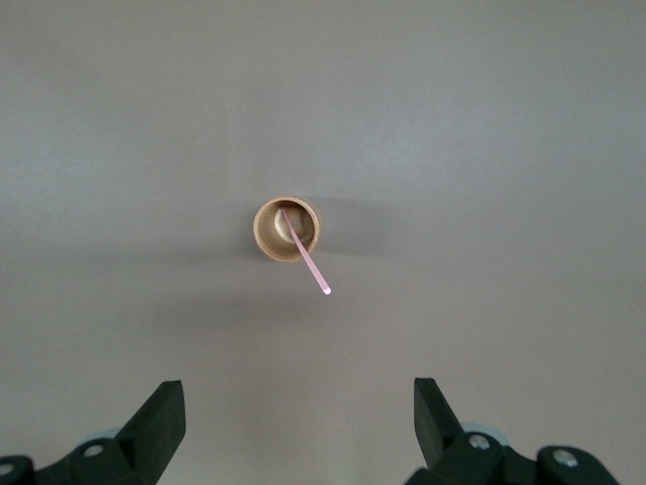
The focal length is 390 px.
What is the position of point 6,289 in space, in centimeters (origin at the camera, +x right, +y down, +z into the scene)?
(-52.1, 7.4, 63.2)

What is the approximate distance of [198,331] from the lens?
2.080 ft

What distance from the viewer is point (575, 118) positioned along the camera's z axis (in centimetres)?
56.7

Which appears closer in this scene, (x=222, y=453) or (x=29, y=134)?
(x=29, y=134)

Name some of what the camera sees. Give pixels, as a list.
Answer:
- chopstick [310,260]

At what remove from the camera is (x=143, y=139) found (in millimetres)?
590

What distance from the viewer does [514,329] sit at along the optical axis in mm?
616

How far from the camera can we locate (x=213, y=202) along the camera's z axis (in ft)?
1.974

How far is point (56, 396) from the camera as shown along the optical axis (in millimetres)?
659

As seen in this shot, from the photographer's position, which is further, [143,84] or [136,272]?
[136,272]

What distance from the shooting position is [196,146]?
589 millimetres

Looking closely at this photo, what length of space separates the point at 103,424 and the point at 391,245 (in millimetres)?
576

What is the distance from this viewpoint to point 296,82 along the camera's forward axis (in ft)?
1.874

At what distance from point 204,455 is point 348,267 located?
41.3cm

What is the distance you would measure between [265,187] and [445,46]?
0.331 m

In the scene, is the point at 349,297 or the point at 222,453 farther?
the point at 222,453

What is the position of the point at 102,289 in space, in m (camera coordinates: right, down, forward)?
(-0.361, 0.074, 0.628)

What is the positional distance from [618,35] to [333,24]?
1.324 feet
